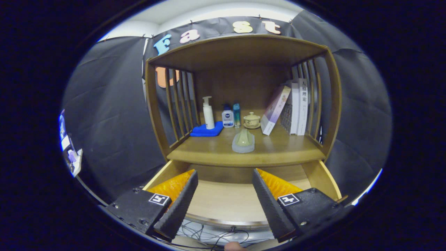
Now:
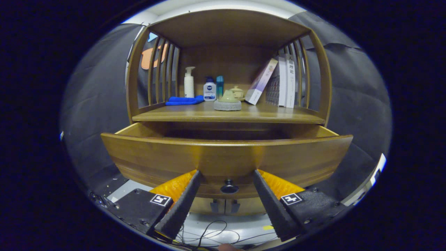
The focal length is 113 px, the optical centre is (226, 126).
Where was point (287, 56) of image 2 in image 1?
[300, 81]
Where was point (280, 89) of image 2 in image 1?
[292, 118]
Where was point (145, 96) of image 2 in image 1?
[168, 116]
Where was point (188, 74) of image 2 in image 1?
[206, 103]
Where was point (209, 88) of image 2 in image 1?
[227, 115]
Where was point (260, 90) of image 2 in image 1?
[273, 122]
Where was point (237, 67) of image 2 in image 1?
[252, 92]
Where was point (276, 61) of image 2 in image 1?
[289, 89]
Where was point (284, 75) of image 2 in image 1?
[297, 105]
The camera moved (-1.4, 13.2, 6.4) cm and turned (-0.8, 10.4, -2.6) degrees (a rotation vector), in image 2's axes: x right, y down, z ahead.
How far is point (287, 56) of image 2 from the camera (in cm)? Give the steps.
Same point in image 1: (300, 81)
Lens distortion: too large to triangulate
Depth ≈ 30.7 cm
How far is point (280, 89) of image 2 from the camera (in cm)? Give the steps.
Same point in image 1: (292, 118)
Lens distortion: too large to triangulate
Depth ≈ 36.8 cm
